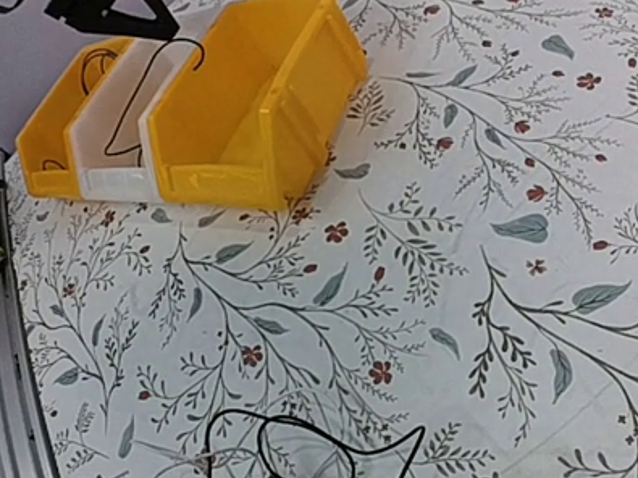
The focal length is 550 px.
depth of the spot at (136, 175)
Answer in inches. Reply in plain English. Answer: Relative to the camera, the spot at (136, 175) sits at a depth of 16.9 in.
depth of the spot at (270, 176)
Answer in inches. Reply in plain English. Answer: Relative to the camera, the spot at (270, 176) sits at a depth of 13.8 in.
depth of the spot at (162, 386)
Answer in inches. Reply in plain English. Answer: Relative to the camera, the spot at (162, 386) sits at a depth of 14.1 in.
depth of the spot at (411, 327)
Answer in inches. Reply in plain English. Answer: Relative to the camera, the spot at (411, 327) sits at a depth of 11.7 in.
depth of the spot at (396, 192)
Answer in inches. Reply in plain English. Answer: Relative to the camera, the spot at (396, 192) sits at a depth of 14.0 in.
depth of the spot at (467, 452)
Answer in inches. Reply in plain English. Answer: Relative to the camera, the spot at (467, 452) sits at a depth of 9.7 in.
